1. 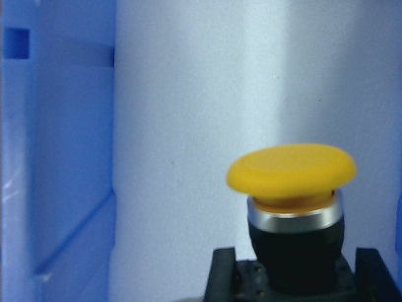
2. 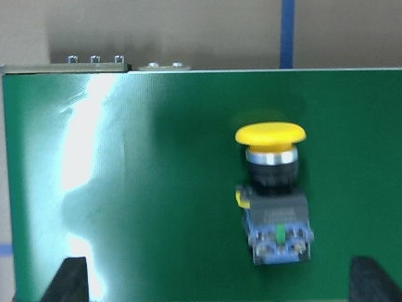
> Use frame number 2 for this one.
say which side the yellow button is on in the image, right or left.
right
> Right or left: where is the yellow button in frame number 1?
right
